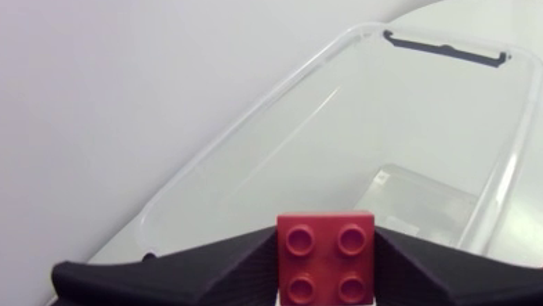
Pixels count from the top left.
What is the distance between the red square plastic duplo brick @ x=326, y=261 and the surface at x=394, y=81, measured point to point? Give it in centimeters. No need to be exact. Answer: About 25 cm.
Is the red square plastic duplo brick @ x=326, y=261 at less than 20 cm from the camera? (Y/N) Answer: Y
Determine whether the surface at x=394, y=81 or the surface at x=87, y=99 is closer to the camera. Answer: Pretty sure it's the surface at x=394, y=81.
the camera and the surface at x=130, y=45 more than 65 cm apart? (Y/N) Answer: N
